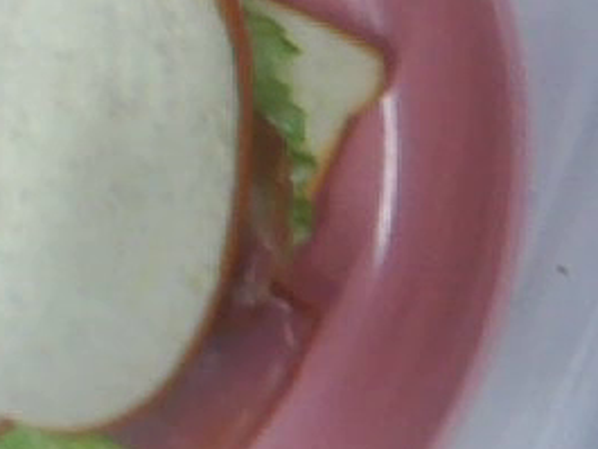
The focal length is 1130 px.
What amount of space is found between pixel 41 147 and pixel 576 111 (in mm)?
114

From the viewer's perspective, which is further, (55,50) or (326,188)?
(326,188)

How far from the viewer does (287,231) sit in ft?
0.652

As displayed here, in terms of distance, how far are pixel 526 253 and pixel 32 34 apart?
0.378 feet

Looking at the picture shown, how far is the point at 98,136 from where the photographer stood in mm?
178

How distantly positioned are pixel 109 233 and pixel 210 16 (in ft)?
0.127

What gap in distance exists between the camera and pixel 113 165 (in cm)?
17.9

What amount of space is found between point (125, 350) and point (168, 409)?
0.018 metres

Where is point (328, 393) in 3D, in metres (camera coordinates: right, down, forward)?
(0.006, 0.034, 0.227)

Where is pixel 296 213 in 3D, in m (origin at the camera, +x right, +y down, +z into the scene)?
(0.000, -0.002, 0.205)

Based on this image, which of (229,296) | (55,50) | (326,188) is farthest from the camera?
(326,188)

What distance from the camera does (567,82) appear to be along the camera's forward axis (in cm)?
23.3

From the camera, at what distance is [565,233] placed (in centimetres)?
23.8

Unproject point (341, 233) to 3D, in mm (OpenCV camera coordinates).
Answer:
(9, 2, 229)

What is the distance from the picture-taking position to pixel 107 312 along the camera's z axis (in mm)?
186

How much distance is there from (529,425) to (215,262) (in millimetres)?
90

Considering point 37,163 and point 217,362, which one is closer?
point 37,163

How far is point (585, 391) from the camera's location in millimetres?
243

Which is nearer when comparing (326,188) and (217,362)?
(217,362)

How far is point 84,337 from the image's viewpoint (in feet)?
0.609

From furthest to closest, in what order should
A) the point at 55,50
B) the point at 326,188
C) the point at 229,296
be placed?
1. the point at 326,188
2. the point at 229,296
3. the point at 55,50

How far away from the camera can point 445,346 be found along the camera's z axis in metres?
0.213

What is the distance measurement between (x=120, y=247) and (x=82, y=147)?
0.058ft
